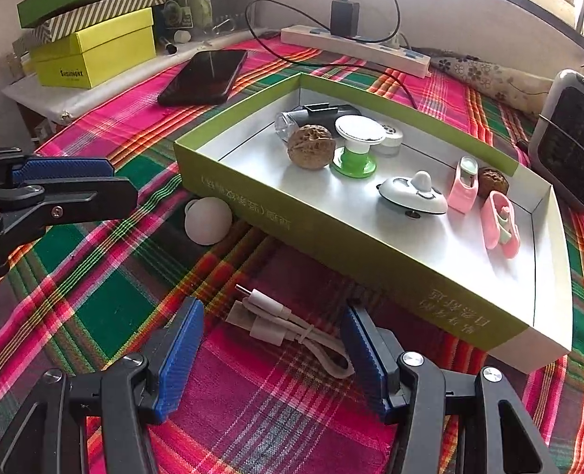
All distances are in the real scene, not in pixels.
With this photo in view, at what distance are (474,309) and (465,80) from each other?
463 millimetres

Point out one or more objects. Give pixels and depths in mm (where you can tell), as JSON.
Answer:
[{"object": "black phone", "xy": [206, 76], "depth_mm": 279}, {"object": "white gadget", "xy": [411, 193], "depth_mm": 152}, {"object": "bundled white cable", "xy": [286, 328]}, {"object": "small grey heater", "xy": [580, 141]}, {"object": "walnut", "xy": [310, 147], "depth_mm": 175}, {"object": "shallow green box", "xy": [272, 215], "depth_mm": 140}]

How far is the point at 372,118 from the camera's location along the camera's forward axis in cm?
22.1

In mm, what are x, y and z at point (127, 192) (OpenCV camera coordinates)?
(-71, -19, 109)

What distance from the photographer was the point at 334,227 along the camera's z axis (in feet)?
0.402

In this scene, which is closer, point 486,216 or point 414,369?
point 414,369

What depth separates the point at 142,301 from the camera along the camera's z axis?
0.129 metres

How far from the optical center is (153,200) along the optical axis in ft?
0.564

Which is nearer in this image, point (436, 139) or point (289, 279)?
point (289, 279)

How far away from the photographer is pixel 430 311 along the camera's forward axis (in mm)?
124

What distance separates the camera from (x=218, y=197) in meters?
0.158

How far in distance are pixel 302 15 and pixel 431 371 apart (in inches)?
25.90

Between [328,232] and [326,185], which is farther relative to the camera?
[326,185]

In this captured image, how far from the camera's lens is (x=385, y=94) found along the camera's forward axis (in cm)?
29.3

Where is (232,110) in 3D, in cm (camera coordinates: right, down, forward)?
(-3.9, -8.6, 17.9)

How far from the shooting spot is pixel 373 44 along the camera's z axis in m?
0.379

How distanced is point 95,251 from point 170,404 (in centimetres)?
12.0

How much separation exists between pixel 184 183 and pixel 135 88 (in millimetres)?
240
